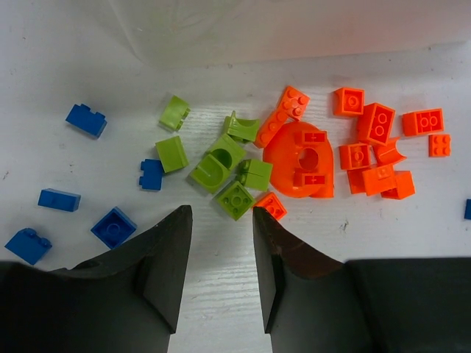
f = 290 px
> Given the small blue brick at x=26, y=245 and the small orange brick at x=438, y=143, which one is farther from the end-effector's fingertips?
the small orange brick
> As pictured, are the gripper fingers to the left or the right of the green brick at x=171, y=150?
right
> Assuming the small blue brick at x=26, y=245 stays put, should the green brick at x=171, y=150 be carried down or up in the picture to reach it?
down
